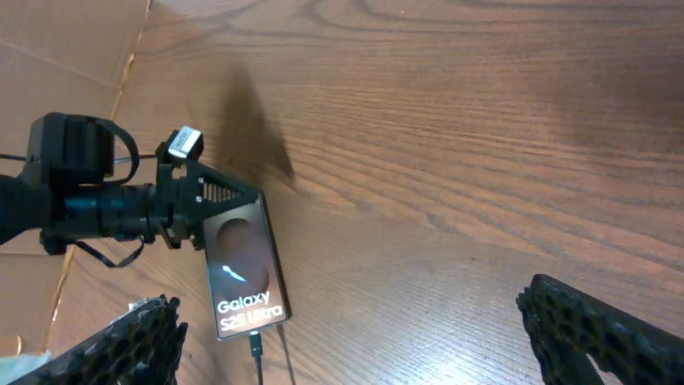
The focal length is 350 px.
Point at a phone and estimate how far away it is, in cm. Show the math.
Position in the image: (243, 263)
Edges: (209, 273), (278, 259)
Span in the image = sqrt((278 - 209)**2 + (273 - 259)**2) = 70 px
True span ~ 7.8 cm
Depth = focal length * true span / span in the image = 350 * 7.8 / 70 = 39.0 cm
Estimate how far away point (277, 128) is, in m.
0.457
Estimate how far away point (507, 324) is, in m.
0.270
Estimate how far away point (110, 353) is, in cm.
6.9
